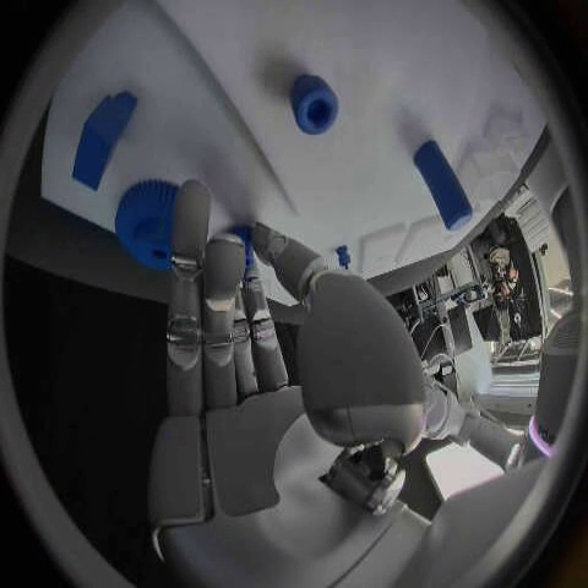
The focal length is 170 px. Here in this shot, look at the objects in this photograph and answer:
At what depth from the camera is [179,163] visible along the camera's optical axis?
0.06m

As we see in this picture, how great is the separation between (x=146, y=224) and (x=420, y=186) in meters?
0.18

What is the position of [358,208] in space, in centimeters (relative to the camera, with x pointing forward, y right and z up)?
(11.3, 5.2, 5.2)

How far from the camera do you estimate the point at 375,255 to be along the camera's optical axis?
19.1cm

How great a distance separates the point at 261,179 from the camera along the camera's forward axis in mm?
84

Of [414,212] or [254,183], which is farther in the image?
[414,212]

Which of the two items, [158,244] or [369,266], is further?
[369,266]

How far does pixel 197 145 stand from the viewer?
5.7cm

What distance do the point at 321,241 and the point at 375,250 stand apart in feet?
0.24

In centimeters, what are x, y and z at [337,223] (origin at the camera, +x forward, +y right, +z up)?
(12.9, 4.0, 4.7)

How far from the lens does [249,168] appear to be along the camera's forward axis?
7.5 cm

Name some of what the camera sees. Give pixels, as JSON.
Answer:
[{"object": "blue block", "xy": [102, 137]}, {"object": "blue rod", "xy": [441, 184]}, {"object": "blue knob", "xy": [314, 103]}]

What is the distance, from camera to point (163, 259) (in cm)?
8.7

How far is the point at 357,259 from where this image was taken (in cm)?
20.7

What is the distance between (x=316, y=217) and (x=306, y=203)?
19mm

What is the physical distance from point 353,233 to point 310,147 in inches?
3.95

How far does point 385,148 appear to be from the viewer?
0.208 ft
